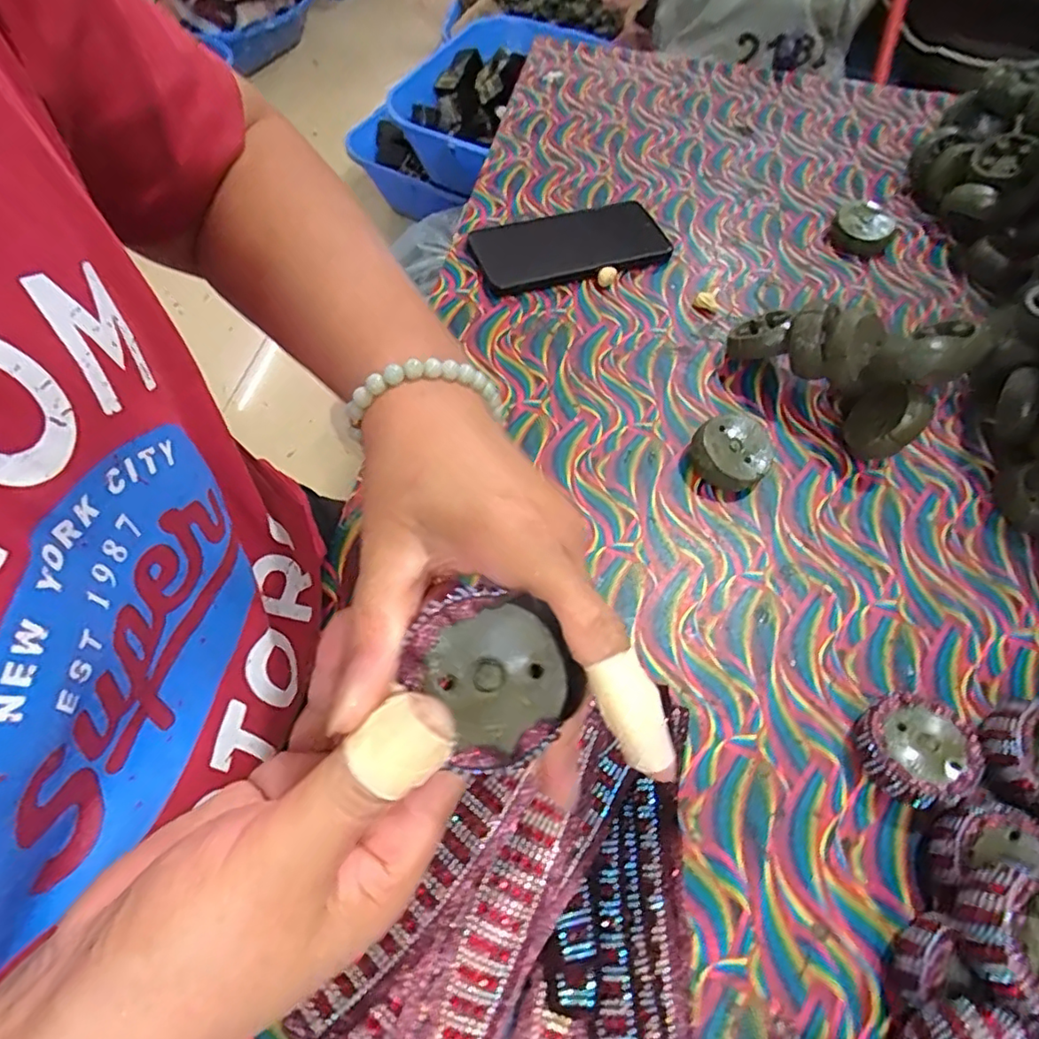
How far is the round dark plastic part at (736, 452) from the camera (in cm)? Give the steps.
Endpoints: (687, 452), (773, 452)
Actual size ≈ 5.8 cm
Size in the image = 773 - 687 = 86 px
Focal length ≈ 600 px
Distance = focal length · actual size / size in the image = 600 · 5.8 / 86 = 40.5 cm
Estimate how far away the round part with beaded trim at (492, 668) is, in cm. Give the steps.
Endpoints: (431, 600), (533, 756)
Actual size ≈ 5.7 cm
Size in the image = √((533 - 431)² + (756 - 600)²) = 186 px
Distance = focal length · actual size / size in the image = 600 · 5.7 / 186 = 18.4 cm
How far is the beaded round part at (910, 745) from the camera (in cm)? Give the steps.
Endpoints: (854, 747), (981, 748)
Actual size ≈ 6.6 cm
Size in the image = √((981 - 854)² + (748 - 747)²) = 127 px
Distance = focal length · actual size / size in the image = 600 · 6.6 / 127 = 31.2 cm
